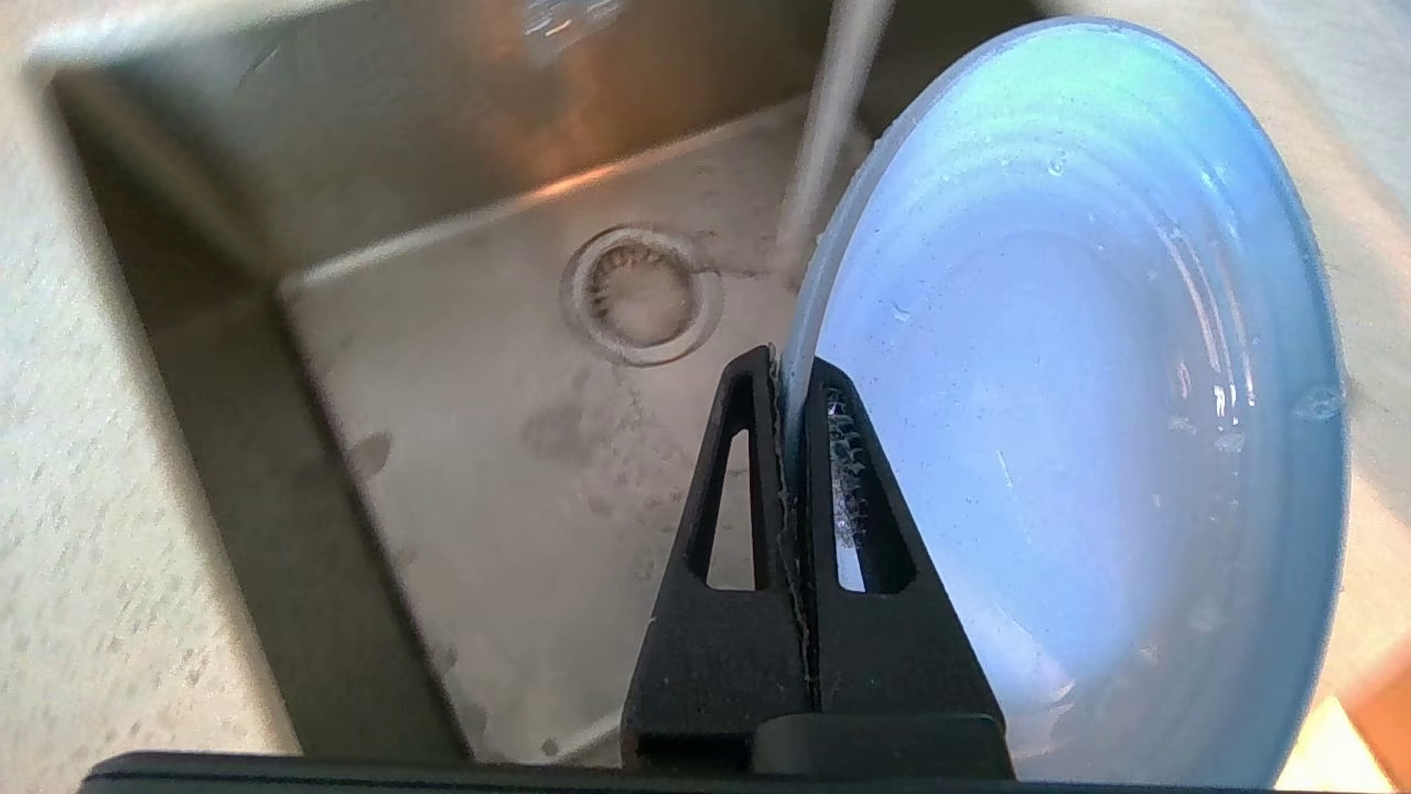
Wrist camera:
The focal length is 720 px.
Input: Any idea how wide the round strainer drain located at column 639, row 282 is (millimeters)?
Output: I'd put it at 110 mm.
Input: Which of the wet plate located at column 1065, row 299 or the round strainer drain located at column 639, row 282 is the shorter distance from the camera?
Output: It's the wet plate.
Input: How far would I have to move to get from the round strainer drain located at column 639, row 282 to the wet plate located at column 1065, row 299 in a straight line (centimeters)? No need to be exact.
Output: About 37 cm, straight-line.
